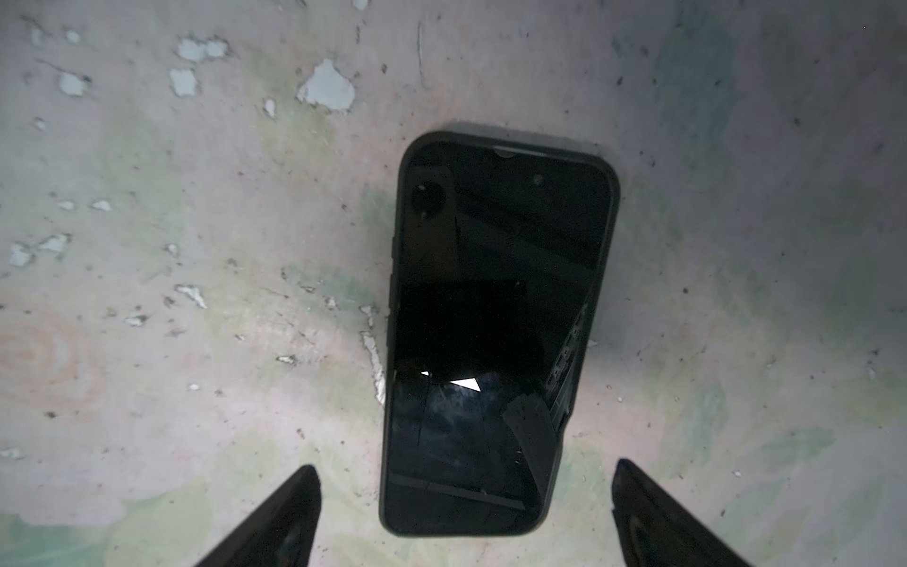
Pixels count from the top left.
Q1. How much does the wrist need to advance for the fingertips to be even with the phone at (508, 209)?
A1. 52mm

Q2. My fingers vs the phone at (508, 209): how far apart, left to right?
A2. right by 19mm

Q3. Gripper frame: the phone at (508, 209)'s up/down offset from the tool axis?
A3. up by 62mm

